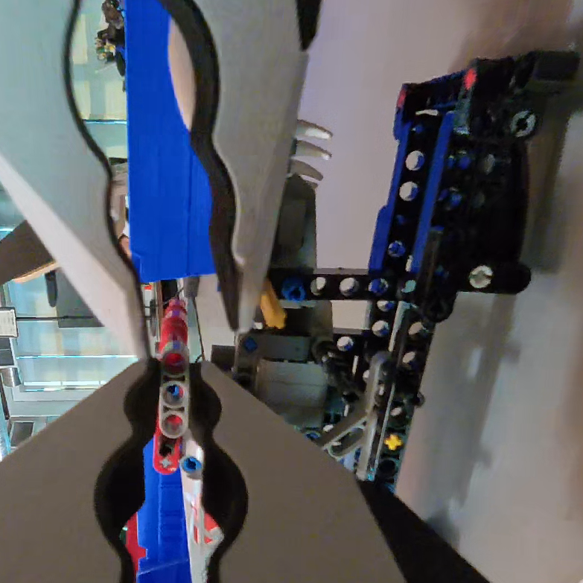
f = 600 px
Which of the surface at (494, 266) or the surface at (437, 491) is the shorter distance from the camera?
surface at (494, 266)

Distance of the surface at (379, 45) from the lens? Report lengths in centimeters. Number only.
27.7

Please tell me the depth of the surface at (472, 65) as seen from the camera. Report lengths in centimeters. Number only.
15.1

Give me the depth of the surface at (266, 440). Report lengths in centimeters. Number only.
10.3

